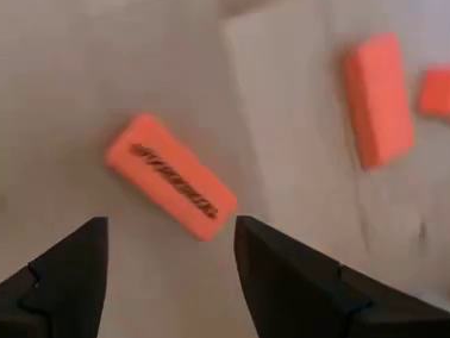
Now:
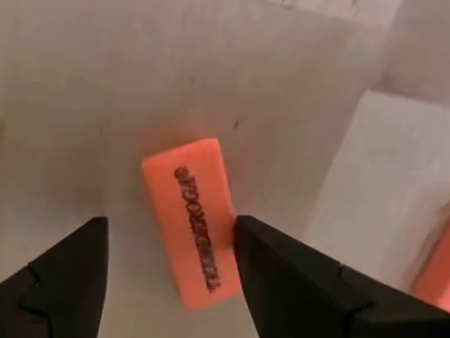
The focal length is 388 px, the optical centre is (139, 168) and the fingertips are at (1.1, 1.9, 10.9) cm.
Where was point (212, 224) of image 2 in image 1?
[185, 172]
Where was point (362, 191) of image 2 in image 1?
[271, 88]
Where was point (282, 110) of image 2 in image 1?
[177, 70]
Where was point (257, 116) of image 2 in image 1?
[164, 84]
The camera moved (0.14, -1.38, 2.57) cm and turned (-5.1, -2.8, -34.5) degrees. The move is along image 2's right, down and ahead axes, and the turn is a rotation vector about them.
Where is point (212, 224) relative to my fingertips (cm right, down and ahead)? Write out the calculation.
Same point in image 1: (185, 172)
Lens distortion: small
Corrected for the turn = (185, 172) rotated by (5.1, 2.8, 34.5) degrees = (203, 171)
Parallax in y = 171 − 224 = -53 px
Pixels from centre = 171 − 168 = 3 px
Depth = (focal length × move down − pixels from centre × move ahead) / parallax = (388 × (-1.38) − 3 × 2.57) / (-53) = (-535.44 − 7.71) / (-53) = -543.15 / (-53) = 10.2 cm
Right of the camera = (x − centre x) × depth / focal length = (212 − 139) × 10.2 / 388 = 1.9 cm
Down from the camera = (y − centre y) × depth / focal length = (224 − 168) × 10.2 / 388 = 1.5 cm
Offset = (right, down, depth) − fingertips = (1.9, 1.5, 10.2) − (1.1, 1.9, 10.9) = (0.8, -0.4, -0.7) cm
Would closing now pinch that exact spot? yes
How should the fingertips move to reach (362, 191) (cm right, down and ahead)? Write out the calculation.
Same point in image 1: (271, 88)
Lens distortion: small
Corrected for the turn = (271, 88) rotated by (5.1, 2.8, 34.5) degrees = (327, 150)
Parallax in y = 150 − 191 = -41 px
Pixels from centre = 150 − 168 = -18 px
Depth = (focal length × move down − pixels from centre × move ahead) / parallax = (388 × (-1.38) − (-18) × 2.57) / (-41) = (-535.44 − (-46.26)) / (-41) = -489.18 / (-41) = 11.9 cm
Right of the camera = (x − centre x) × depth / focal length = (362 − 139) × 11.9 / 388 = 6.8 cm
Down from the camera = (y − centre y) × depth / focal length = (191 − 168) × 11.9 / 388 = 0.7 cm
Offset = (right, down, depth) − fingertips = (6.8, 0.7, 11.9) − (1.1, 1.9, 10.9) = (5.7, -1.2, 1.0) cm
Would closing now pinch that exact spot? no
